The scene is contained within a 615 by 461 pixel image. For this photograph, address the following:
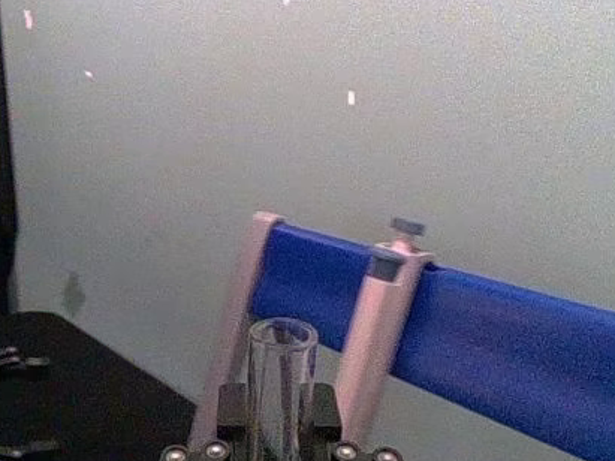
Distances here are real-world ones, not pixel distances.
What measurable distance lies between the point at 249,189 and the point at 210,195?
0.061 m

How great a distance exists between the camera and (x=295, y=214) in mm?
555

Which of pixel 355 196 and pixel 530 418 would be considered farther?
pixel 355 196

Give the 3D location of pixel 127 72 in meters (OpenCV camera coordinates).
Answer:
(-0.221, -0.195, 0.702)

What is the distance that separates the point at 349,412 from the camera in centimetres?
33.2

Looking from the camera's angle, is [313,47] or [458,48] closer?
[458,48]

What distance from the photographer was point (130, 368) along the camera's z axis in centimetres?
75.3

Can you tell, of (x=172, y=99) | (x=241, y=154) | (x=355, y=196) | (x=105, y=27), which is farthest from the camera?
(x=105, y=27)

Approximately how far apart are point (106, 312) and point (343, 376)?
563 millimetres

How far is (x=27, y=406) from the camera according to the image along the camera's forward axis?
2.107 ft

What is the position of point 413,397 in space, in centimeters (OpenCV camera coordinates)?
(8.5, 13.6, 49.3)

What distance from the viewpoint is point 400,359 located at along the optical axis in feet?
1.137

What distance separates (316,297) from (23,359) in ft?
0.786

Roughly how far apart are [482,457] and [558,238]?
0.178 m

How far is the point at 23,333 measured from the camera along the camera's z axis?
826 millimetres

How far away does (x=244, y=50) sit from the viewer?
568mm

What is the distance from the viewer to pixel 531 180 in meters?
0.411

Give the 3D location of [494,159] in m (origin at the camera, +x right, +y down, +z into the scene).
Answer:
(0.130, -0.050, 0.425)

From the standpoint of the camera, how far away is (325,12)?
50.1 centimetres

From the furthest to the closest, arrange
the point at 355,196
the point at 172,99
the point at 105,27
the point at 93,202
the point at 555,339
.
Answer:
the point at 93,202 → the point at 105,27 → the point at 172,99 → the point at 355,196 → the point at 555,339

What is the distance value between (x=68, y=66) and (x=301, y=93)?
43.2 cm

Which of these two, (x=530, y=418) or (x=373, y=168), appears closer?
(x=530, y=418)

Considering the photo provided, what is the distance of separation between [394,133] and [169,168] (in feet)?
0.989
